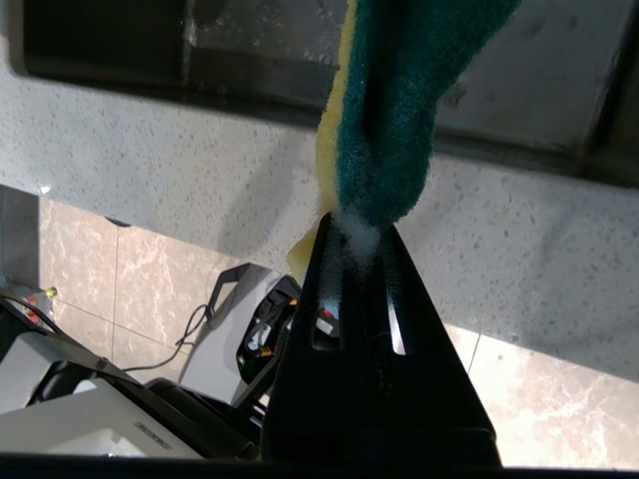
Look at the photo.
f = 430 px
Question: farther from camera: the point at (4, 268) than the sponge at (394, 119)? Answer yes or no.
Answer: Yes.

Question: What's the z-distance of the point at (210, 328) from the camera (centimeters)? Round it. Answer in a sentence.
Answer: The camera sees the point at (210, 328) at a depth of 116 centimeters.

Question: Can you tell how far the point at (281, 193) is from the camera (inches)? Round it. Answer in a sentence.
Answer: Along the camera's viewing axis, the point at (281, 193) is 12 inches out.

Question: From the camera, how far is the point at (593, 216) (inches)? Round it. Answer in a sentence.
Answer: Relative to the camera, the point at (593, 216) sits at a depth of 9 inches.

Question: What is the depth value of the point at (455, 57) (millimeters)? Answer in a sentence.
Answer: The distance between the lens and the point at (455, 57) is 91 millimeters.

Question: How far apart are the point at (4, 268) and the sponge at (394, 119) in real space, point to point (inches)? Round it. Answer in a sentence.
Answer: The real-world distance between the point at (4, 268) and the sponge at (394, 119) is approximately 85 inches.

